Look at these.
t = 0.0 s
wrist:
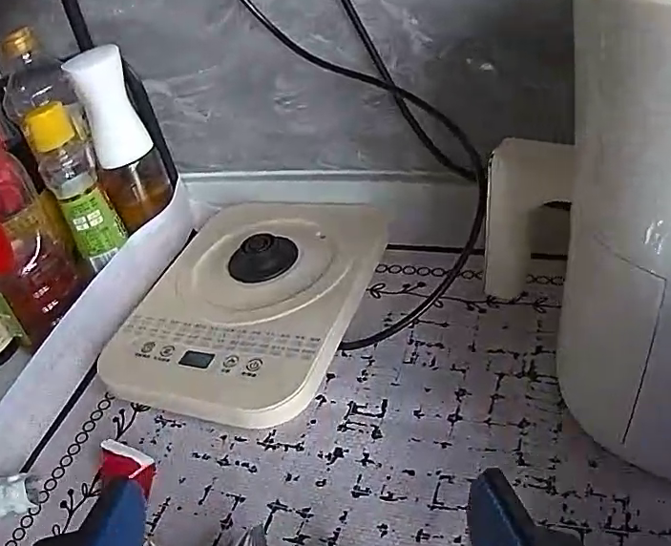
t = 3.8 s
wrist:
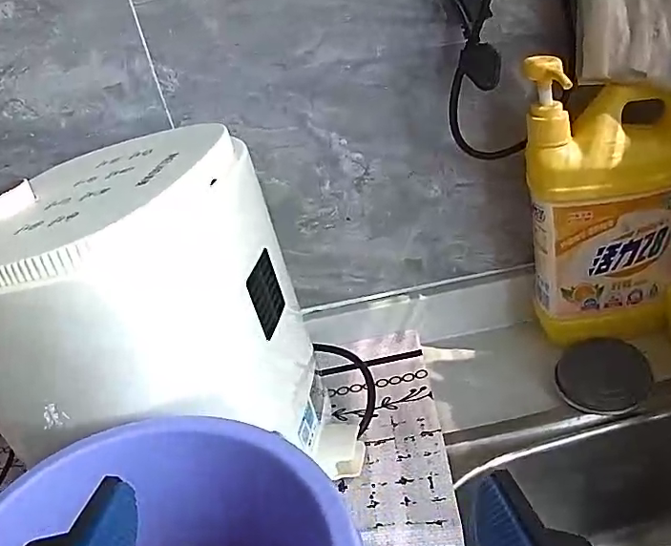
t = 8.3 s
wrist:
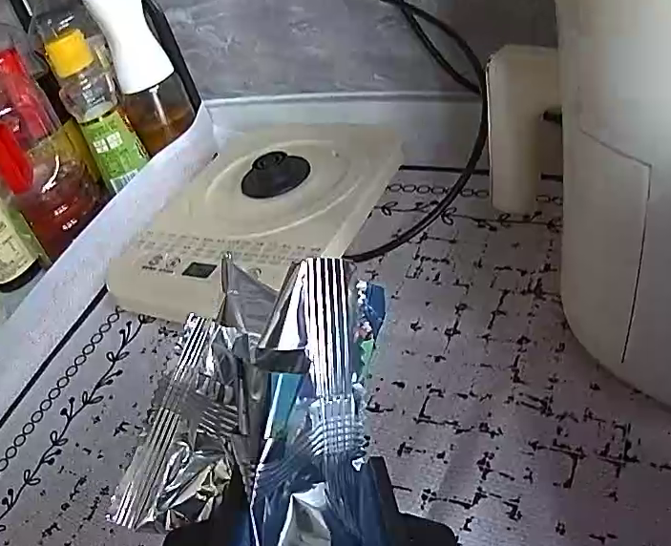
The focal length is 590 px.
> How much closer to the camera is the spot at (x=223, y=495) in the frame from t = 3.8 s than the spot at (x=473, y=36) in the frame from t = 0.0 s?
12 centimetres
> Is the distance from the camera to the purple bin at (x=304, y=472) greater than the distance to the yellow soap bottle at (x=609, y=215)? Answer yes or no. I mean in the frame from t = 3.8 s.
no
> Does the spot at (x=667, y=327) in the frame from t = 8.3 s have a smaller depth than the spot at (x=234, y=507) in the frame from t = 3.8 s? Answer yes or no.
yes
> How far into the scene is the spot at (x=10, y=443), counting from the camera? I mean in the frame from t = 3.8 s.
approximately 33 centimetres
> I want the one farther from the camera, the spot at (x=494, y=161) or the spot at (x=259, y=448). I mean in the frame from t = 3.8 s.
the spot at (x=494, y=161)
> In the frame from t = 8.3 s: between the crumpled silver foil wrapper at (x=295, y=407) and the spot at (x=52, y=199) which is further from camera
the spot at (x=52, y=199)
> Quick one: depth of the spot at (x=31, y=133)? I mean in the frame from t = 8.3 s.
approximately 42 centimetres
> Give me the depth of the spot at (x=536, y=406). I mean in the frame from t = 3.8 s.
approximately 44 centimetres
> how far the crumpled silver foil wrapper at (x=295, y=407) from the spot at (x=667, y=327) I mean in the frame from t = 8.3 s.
approximately 18 centimetres
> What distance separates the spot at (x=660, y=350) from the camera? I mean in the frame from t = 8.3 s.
approximately 24 centimetres
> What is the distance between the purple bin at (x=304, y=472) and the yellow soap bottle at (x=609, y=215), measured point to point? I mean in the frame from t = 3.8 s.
approximately 32 centimetres
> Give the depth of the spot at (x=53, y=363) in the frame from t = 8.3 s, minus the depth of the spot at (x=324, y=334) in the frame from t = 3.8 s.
-14 centimetres
